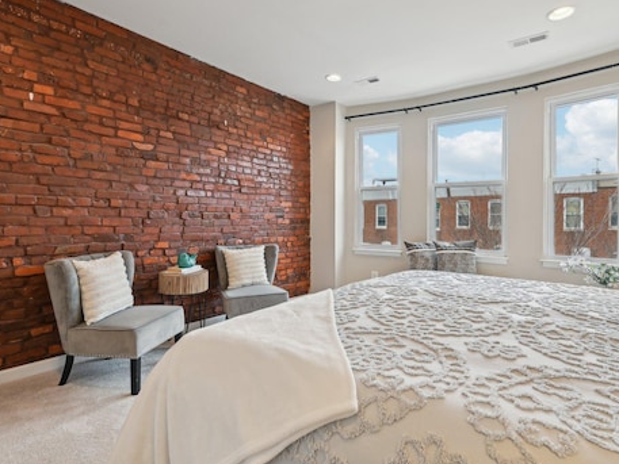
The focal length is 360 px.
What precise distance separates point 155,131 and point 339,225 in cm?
255

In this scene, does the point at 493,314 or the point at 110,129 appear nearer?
the point at 493,314

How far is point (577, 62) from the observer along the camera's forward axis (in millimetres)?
3296

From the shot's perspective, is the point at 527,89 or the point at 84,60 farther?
the point at 527,89

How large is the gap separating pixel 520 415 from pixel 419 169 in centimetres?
402

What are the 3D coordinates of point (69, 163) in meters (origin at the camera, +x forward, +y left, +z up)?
(2.76, 1.78, 0.52)

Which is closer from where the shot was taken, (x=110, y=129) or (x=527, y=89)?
(x=110, y=129)

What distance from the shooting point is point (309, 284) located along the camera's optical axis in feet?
16.6

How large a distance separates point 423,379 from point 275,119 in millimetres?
4063

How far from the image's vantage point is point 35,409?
221 cm

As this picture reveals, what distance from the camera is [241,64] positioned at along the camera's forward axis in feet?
12.0

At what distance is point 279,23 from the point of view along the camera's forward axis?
284cm

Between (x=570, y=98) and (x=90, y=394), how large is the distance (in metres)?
4.76

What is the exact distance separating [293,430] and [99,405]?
1.94m

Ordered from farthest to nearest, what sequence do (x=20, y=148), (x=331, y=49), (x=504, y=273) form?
(x=504, y=273) → (x=331, y=49) → (x=20, y=148)

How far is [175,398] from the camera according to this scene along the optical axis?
3.50 ft

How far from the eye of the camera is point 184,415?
3.41 ft

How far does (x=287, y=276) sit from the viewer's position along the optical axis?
474 centimetres

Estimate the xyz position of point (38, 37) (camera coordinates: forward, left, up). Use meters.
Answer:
(2.58, 1.90, 1.38)

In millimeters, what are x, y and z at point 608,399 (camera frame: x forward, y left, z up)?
(772, -660, -368)

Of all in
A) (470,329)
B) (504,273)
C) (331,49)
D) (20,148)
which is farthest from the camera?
(504,273)

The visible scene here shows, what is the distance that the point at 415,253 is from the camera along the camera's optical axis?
13.5ft

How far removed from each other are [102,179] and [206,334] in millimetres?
2335
